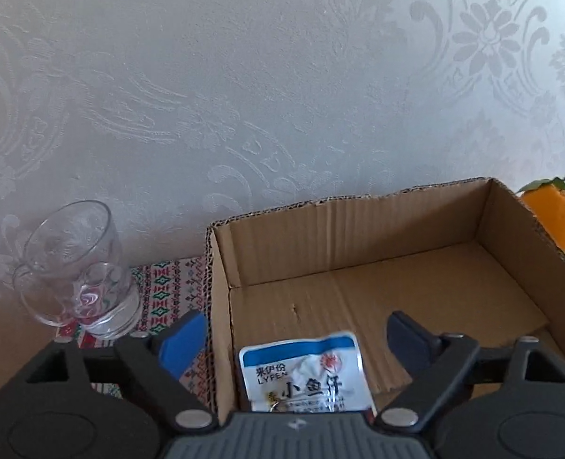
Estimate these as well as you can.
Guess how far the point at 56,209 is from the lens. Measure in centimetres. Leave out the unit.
27.0

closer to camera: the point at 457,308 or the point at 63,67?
point at 63,67

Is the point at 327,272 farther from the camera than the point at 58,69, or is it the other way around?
point at 327,272

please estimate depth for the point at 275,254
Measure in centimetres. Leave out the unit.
27.4

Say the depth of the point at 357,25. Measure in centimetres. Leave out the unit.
22.5

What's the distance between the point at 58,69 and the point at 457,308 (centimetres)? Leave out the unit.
35.9

